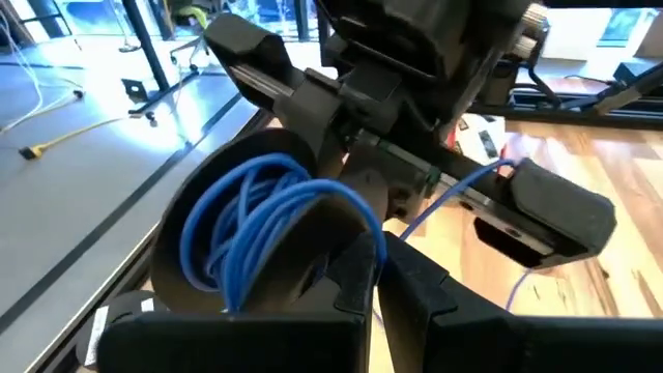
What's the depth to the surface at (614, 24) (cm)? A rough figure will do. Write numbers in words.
Two hundred fifty-one centimetres

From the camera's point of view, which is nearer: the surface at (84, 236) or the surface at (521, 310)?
The surface at (521, 310)

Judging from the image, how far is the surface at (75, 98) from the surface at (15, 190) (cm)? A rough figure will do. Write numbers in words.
One hundred twenty-six centimetres

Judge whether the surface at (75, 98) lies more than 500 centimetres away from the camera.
Nope

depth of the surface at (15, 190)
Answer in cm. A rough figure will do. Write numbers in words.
One hundred eighty-six centimetres

